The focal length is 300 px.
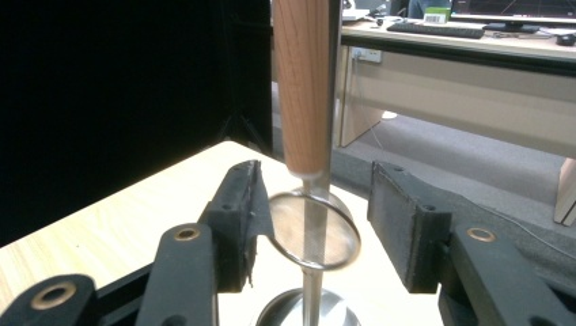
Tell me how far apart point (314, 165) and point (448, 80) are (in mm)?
1568

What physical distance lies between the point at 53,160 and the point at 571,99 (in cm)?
196.0

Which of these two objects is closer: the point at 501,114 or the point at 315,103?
the point at 315,103

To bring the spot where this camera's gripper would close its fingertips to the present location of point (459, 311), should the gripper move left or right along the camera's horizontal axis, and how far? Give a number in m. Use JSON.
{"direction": "right", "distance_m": 0.030}

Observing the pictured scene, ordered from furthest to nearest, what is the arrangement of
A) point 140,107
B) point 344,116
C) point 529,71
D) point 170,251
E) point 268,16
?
1. point 344,116
2. point 268,16
3. point 140,107
4. point 529,71
5. point 170,251

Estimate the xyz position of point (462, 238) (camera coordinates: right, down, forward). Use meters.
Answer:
(0.040, 0.017, 0.066)

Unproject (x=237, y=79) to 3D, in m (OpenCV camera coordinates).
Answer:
(-0.253, -0.417, 1.479)

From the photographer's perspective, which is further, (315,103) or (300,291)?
(300,291)

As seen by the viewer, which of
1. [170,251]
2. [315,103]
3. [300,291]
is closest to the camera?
[170,251]

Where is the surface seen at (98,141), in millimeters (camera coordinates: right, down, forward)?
(-675, -74, 1048)

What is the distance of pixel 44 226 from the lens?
39.44 inches

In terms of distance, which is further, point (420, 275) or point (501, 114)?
point (501, 114)

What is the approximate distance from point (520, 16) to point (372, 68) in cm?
83.7

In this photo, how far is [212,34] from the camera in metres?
1.29

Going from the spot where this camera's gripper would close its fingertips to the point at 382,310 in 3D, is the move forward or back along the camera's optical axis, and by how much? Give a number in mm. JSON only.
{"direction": "forward", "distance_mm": 264}

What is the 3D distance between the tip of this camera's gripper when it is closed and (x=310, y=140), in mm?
34

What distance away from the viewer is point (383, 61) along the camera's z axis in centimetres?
159.8

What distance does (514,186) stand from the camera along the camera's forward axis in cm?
165.9

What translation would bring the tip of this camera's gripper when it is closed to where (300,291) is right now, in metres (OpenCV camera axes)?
(0.009, 0.164, 0.279)

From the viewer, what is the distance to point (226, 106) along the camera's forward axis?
4.933 ft

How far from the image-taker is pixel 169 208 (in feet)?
1.78

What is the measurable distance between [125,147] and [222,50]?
597mm

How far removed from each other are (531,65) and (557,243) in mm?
934

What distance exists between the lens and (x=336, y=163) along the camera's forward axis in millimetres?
1874

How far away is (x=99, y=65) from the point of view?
0.97m

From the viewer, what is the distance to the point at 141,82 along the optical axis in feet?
3.62

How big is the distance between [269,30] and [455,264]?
143.3 centimetres
